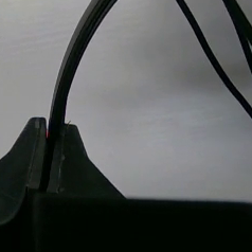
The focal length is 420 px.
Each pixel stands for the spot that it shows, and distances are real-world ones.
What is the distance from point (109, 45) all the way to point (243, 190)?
13.6cm

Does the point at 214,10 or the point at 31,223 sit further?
the point at 214,10

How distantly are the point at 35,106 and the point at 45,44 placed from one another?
4.7 cm

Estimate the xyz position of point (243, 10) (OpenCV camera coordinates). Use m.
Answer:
(0.070, -0.070, 0.255)

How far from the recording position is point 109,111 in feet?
0.965

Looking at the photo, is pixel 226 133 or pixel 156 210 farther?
pixel 226 133

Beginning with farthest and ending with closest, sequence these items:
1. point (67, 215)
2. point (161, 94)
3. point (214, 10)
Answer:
point (161, 94) → point (214, 10) → point (67, 215)

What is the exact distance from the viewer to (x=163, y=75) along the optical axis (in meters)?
0.279

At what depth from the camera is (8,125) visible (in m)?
0.309

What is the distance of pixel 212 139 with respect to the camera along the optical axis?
0.960 ft

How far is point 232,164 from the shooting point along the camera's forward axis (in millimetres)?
298

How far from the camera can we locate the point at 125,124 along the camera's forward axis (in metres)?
0.296

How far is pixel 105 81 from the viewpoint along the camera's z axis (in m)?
0.286

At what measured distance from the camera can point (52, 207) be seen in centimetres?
3.5

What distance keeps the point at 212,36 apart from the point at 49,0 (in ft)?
0.353

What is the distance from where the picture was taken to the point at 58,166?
0.323 ft

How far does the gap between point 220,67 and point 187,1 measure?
4.7cm

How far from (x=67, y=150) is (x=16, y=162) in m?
0.015

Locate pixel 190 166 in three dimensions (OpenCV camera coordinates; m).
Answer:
(0.044, 0.028, 0.303)

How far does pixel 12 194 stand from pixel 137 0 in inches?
8.01

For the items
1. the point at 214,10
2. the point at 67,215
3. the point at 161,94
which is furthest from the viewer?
the point at 161,94

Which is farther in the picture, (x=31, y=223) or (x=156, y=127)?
(x=156, y=127)

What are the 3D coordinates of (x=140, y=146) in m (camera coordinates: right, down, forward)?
(0.009, 0.014, 0.302)
